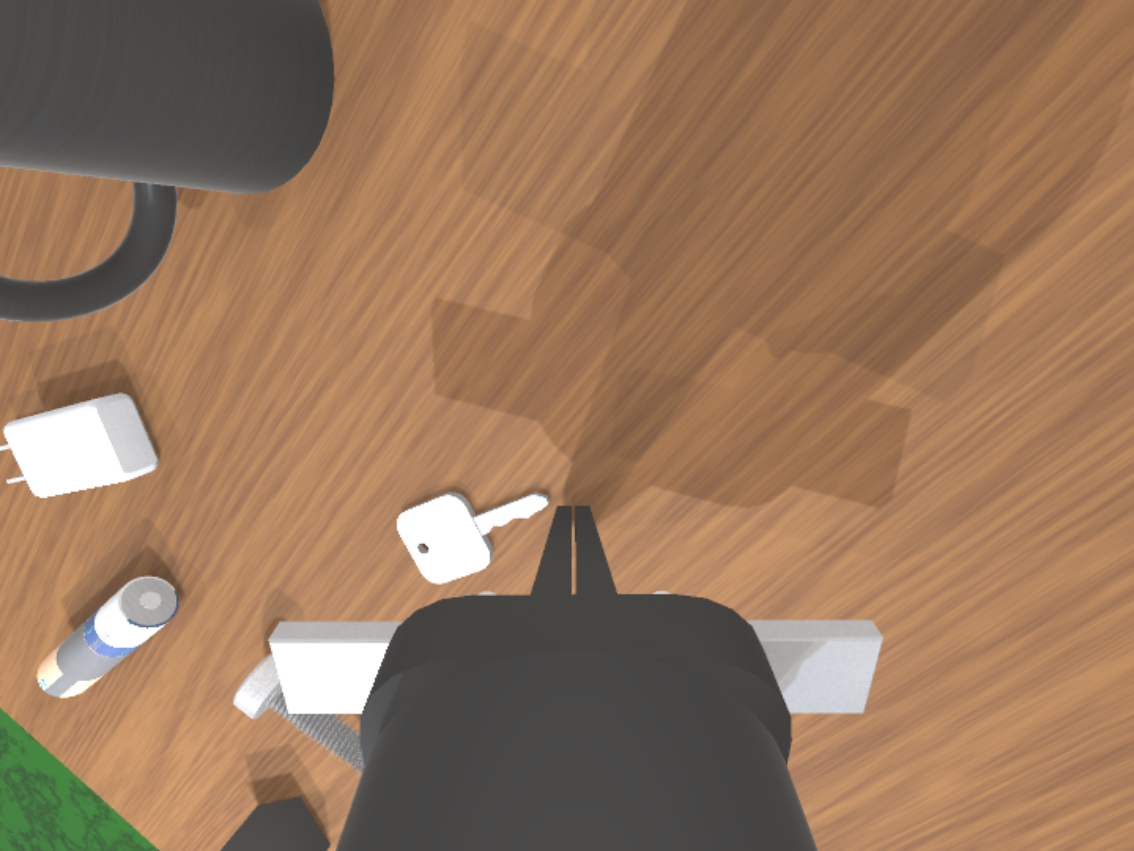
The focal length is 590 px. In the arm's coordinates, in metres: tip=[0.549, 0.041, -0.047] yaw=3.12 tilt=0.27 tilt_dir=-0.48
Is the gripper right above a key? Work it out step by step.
Key: at (457, 533)
Where the gripper would land: (575, 515)
Gap right in the image ~ -0.039 m
Gap up in the image ~ -0.009 m
Image right, in the arm's axes = (cos(yaw), sin(yaw)) = (cos(3.12), sin(3.12)) = (-1.000, 0.022)
Image up, in the arm's axes = (-sin(yaw), cos(yaw)) = (-0.022, -1.000)
Move = gap right * image right + gap up * image up = -0.039 * (-1.000, 0.022) + (-0.009) * (-0.022, -1.000) = (0.039, 0.008) m
Target = tip + move = (0.549, 0.041) + (0.039, 0.008) = (0.588, 0.049) m
Length of the move = sqrt(0.039**2 + 0.008**2) = 0.040 m
Lined up (within 0.02 m)? 0.040 >= 0.02, so no
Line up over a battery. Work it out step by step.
Battery: at (109, 635)
Where the gripper would land: (575, 515)
Gap right in the image ~ -0.175 m
Gap up in the image ~ -0.059 m
Image right, in the arm's axes = (cos(yaw), sin(yaw)) = (cos(3.12), sin(3.12)) = (-1.000, 0.022)
Image up, in the arm's axes = (-sin(yaw), cos(yaw)) = (-0.022, -1.000)
Move = gap right * image right + gap up * image up = -0.175 * (-1.000, 0.022) + (-0.059) * (-0.022, -1.000) = (0.176, 0.055) m
Target = tip + move = (0.549, 0.041) + (0.176, 0.055) = (0.725, 0.096) m
Length of the move = sqrt(0.176**2 + 0.055**2) = 0.184 m
Lined up before the move (within 0.02 m)? 0.184 >= 0.02, so no
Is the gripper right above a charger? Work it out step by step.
Charger: at (81, 446)
Where the gripper would land: (575, 515)
Gap right in the image ~ -0.169 m
Gap up in the image ~ 0.015 m
Image right, in the arm's axes = (cos(yaw), sin(yaw)) = (cos(3.12), sin(3.12)) = (-1.000, 0.022)
Image up, in the arm's axes = (-sin(yaw), cos(yaw)) = (-0.022, -1.000)
Move = gap right * image right + gap up * image up = -0.169 * (-1.000, 0.022) + 0.015 * (-0.022, -1.000) = (0.169, -0.019) m
Target = tip + move = (0.549, 0.041) + (0.169, -0.019) = (0.718, 0.022) m
Length of the move = sqrt(0.169**2 + (-0.019)**2) = 0.170 m
Lined up (within 0.02 m)? 0.170 >= 0.02, so no
